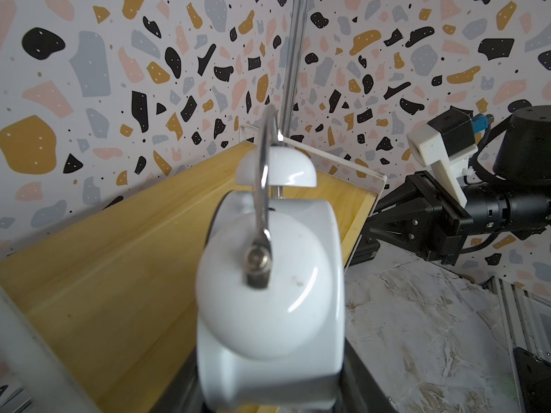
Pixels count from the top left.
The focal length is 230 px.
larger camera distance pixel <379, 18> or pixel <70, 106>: pixel <379, 18>
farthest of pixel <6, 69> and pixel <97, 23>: pixel <97, 23>
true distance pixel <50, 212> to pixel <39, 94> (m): 0.142
